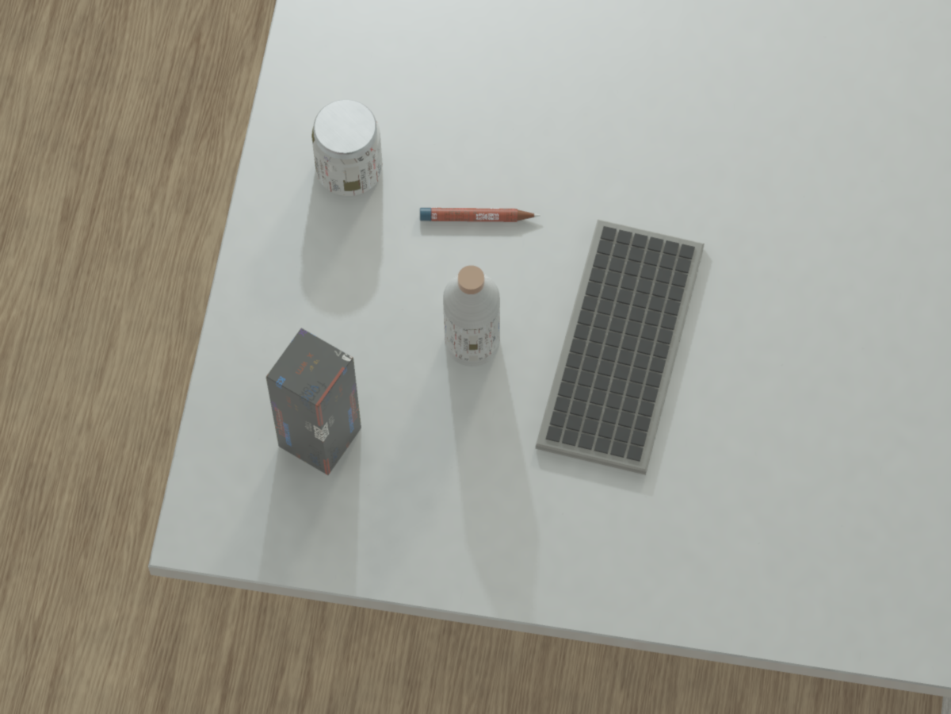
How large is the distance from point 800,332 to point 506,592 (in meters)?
0.471

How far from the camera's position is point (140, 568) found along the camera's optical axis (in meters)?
4.052

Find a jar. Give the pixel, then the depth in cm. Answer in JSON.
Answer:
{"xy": [347, 147], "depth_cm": 325.8}

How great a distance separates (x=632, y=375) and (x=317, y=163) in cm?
45.3

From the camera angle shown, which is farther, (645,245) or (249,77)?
(249,77)

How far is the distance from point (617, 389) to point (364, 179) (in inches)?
15.64

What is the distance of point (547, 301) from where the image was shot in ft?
10.786

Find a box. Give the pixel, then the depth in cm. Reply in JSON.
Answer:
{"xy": [314, 401], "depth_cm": 302.3}

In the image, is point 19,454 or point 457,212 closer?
point 457,212

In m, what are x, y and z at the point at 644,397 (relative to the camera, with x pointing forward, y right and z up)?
(3.216, 0.195, -0.047)

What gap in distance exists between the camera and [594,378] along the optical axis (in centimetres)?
323.0

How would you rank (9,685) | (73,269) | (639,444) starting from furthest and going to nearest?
(73,269) > (9,685) > (639,444)

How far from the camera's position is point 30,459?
162.40 inches

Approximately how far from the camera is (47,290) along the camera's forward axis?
4.241m

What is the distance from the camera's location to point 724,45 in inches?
135.11

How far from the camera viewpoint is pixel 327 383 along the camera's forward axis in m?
3.031

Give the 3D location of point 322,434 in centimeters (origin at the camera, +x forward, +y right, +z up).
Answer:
(308.8, -16.9, -8.5)

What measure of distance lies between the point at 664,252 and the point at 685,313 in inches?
3.22

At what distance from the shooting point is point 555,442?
319.7 cm
